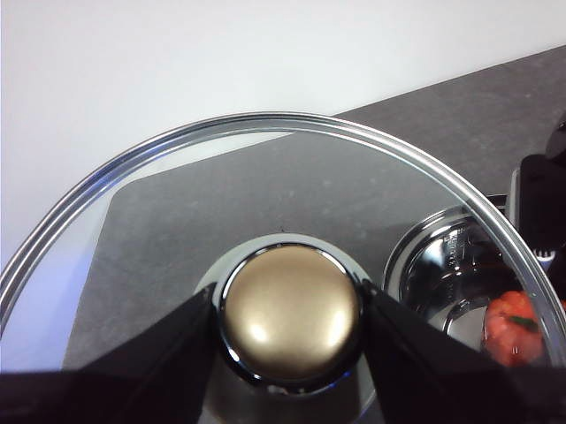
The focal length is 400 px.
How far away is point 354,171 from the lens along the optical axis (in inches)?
28.40

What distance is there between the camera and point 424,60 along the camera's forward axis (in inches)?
30.63

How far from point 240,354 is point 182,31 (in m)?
0.705

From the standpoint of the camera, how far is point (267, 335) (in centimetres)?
10.2

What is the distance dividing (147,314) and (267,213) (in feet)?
0.826

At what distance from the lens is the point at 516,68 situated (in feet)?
2.689

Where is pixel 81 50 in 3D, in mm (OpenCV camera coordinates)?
(-355, -277, 690)

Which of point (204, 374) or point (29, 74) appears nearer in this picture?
point (204, 374)

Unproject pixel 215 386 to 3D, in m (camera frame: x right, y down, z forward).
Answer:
(-0.020, 0.048, 0.111)

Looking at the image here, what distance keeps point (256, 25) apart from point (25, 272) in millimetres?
659

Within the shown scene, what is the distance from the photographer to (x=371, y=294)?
117 millimetres

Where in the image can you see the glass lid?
(178, 203)

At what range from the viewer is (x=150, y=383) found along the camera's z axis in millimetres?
77

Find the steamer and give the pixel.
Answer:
[433, 256]

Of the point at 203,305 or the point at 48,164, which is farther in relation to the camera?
the point at 48,164

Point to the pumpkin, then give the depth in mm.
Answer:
(517,328), 334 mm

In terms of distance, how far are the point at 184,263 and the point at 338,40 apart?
48.2 cm

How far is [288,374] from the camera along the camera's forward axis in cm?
9.9

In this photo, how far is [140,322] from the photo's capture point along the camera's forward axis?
59.7cm

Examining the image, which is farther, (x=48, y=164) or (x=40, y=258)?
(x=48, y=164)
